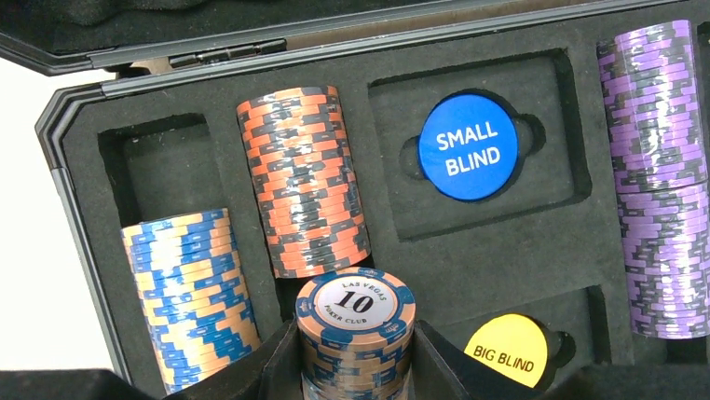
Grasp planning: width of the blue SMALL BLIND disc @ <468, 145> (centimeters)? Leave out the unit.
4.9

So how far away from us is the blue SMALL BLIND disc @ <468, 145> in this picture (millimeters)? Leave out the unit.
187

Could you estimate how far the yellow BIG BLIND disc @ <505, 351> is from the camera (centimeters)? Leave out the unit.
20.1

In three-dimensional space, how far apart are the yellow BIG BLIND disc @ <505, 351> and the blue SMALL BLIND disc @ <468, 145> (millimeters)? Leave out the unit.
103

